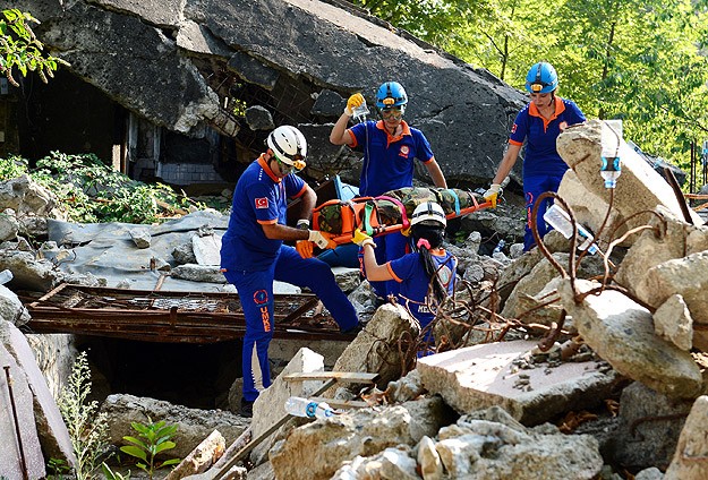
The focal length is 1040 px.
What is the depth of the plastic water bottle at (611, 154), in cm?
472.3
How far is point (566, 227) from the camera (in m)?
4.211
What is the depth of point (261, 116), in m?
12.445
